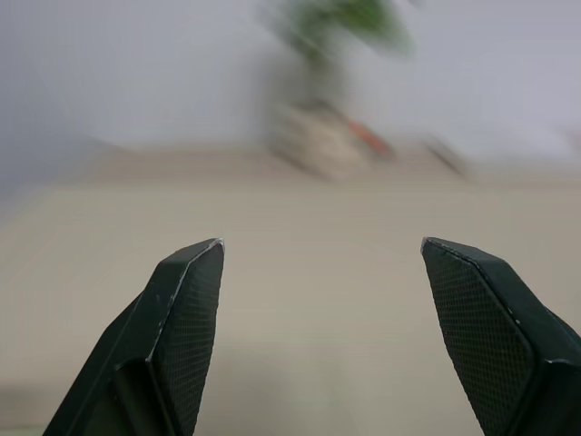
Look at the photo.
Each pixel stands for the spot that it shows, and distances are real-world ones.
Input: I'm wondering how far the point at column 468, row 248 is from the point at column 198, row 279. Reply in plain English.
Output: Taking depth into account, the point at column 198, row 279 and the point at column 468, row 248 are 64mm apart.
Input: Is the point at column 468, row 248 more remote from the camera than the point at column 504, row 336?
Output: yes
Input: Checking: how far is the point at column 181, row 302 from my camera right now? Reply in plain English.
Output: The camera is separated from the point at column 181, row 302 by 69mm.
